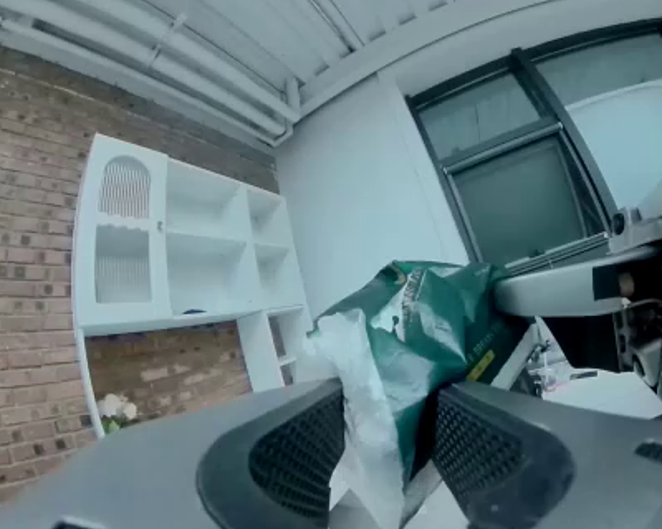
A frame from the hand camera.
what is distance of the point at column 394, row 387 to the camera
8.7 centimeters
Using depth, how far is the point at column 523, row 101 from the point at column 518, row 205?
82.1 centimeters
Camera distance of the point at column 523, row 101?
123.7 centimeters
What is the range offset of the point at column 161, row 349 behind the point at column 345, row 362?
88.5 centimeters
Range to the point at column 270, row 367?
109.9 centimeters
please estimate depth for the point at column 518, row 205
126.1 centimeters
